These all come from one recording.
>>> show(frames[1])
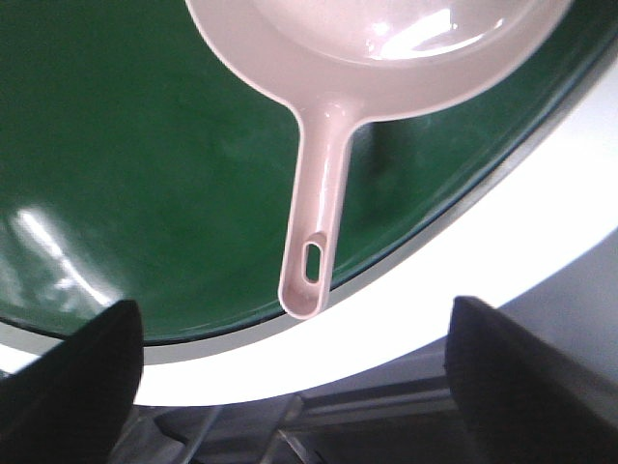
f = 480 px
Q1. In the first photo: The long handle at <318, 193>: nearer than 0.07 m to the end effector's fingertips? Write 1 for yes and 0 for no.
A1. 0

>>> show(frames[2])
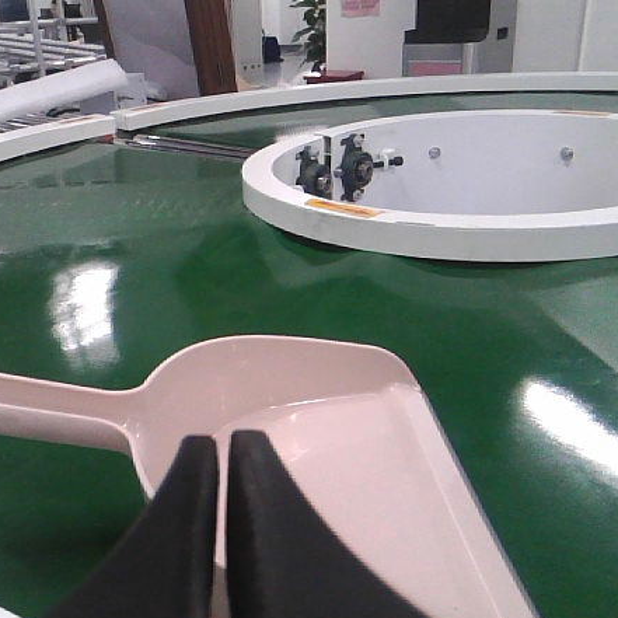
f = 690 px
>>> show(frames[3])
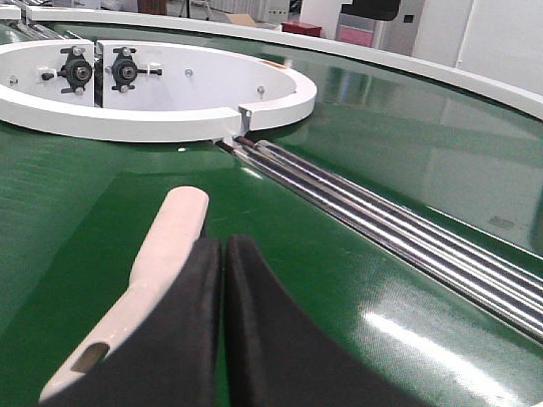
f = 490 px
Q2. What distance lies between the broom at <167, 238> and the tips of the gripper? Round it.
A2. 0.24 m

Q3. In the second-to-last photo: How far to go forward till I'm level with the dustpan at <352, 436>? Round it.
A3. 0.24 m

